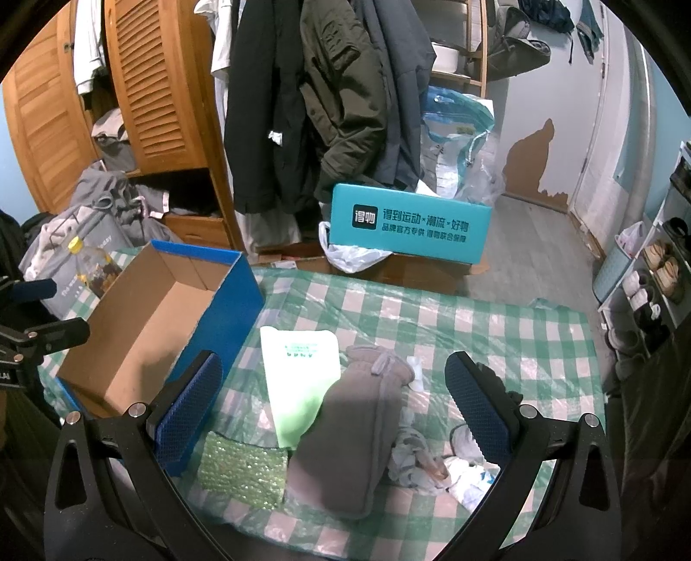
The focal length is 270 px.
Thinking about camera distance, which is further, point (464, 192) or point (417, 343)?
point (464, 192)

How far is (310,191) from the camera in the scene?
2.088 feet

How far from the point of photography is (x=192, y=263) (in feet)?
1.31

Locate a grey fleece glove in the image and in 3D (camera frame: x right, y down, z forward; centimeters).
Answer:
(350, 427), at (1.7, 16.4, 26.1)

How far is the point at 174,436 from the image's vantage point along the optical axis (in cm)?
6.1

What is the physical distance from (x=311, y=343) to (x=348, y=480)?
0.656 feet

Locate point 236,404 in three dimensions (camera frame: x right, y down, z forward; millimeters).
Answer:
(-127, 164, 303)

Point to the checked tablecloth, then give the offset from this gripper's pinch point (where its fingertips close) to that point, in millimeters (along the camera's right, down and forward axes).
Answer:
(454, 319), offset (186, 27, 256)

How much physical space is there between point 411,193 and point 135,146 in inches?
38.59

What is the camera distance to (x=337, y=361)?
0.36 metres

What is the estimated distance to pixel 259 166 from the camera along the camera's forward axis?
591 millimetres

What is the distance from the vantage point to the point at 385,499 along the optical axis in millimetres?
226

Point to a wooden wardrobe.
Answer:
[143,86]

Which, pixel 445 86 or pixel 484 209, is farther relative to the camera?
pixel 445 86

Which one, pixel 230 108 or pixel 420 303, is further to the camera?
pixel 230 108

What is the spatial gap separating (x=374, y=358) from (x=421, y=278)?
38.8 centimetres

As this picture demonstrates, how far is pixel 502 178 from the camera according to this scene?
540mm

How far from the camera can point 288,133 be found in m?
0.55

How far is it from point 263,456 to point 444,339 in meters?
0.30

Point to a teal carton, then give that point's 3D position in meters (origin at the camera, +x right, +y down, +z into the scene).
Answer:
(410, 225), at (0.160, -0.114, 0.536)

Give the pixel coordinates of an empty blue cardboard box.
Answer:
(143, 328)

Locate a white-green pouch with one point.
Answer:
[300, 376]

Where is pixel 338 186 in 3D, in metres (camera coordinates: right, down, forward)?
(0.007, -0.193, 0.533)
